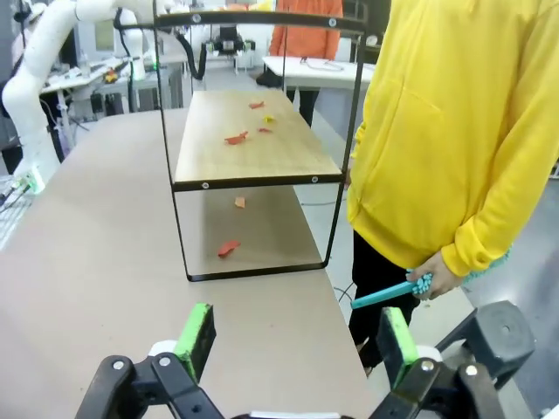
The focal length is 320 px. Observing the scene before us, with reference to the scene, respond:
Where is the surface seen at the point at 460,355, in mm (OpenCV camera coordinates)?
(833, 637, 1173)

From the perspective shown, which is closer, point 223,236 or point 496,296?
point 223,236

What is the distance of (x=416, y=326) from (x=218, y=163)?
1.340 m

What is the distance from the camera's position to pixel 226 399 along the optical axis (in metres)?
0.296

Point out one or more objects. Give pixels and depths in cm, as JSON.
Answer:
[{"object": "shelf", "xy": [253, 143], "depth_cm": 42.6}]

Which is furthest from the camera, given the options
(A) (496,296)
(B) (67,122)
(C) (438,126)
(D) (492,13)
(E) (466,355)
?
(B) (67,122)

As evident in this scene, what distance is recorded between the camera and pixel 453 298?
1471 mm

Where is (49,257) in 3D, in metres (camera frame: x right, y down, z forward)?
(-0.397, 0.072, 0.440)

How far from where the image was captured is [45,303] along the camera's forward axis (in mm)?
366

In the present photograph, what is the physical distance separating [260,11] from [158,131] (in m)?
0.719

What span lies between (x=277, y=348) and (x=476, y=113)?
46.2cm

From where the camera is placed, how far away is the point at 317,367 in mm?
334

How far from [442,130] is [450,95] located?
0.063 metres

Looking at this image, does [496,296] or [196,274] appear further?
[496,296]

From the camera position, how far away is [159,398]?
0.090m

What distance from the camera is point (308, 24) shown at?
10.26 inches

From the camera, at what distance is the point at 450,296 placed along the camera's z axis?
1.475 m

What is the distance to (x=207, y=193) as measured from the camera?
24.24 inches
